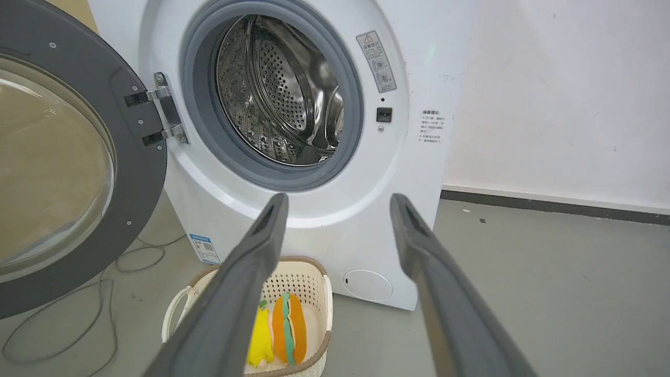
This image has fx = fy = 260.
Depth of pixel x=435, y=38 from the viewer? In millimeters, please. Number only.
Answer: 304
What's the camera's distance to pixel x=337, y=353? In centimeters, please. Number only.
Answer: 55.9
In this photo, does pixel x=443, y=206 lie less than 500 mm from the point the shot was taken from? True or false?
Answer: False
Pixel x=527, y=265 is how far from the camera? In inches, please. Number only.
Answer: 28.4
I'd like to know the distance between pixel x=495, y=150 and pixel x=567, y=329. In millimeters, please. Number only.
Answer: 535
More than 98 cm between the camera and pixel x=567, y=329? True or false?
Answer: False
